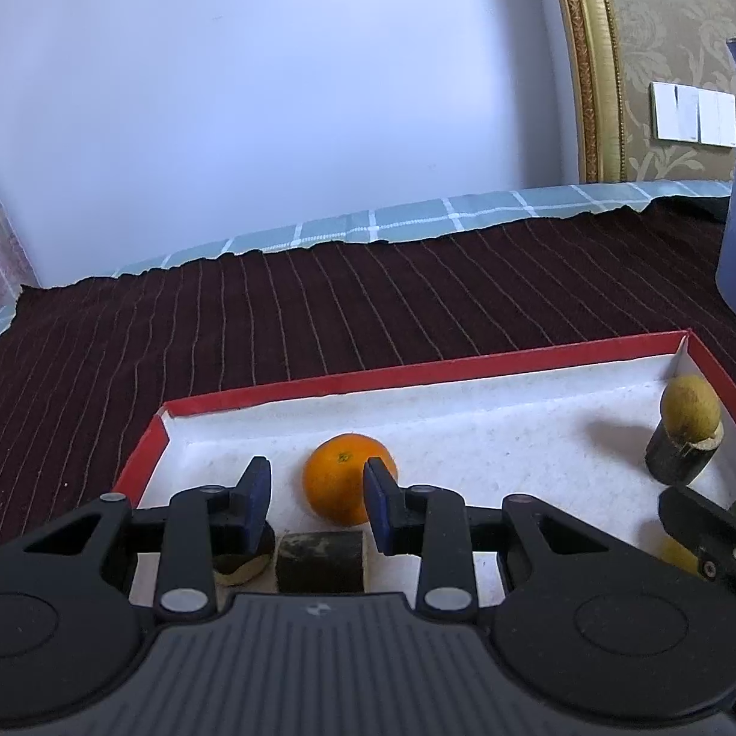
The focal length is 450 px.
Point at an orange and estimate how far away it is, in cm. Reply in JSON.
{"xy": [333, 468], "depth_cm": 18.8}
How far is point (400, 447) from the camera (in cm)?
22.8
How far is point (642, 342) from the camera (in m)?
0.199
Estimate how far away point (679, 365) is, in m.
0.197
